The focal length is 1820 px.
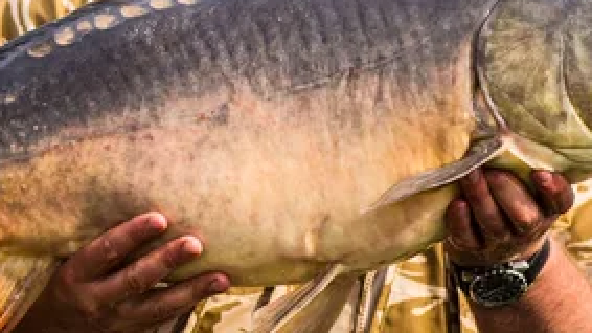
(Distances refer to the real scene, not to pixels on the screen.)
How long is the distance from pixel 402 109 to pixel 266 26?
26cm

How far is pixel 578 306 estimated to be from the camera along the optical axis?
10.9ft

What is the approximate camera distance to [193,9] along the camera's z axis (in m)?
2.92

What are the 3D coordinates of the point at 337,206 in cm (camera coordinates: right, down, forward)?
(6, 6, 282)

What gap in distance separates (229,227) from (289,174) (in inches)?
5.2

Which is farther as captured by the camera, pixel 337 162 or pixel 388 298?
pixel 388 298

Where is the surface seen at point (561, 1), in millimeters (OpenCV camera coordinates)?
(408, -254, 2822)

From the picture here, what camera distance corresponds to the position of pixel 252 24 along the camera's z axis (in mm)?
2885

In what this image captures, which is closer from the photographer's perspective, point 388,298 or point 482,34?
point 482,34

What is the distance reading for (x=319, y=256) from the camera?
2856mm

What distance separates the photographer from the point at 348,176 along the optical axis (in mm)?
2809

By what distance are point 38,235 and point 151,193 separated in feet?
0.66

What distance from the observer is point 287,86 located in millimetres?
2840

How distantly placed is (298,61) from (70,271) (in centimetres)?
54

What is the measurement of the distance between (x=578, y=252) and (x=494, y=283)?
67 centimetres

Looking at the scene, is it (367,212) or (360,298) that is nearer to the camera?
(367,212)

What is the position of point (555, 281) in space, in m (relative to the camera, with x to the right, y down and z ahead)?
(0.46, 0.20, 3.23)

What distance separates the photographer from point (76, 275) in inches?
119

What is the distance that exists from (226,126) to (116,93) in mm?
193

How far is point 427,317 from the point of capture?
3.73 m

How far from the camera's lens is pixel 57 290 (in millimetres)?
3106
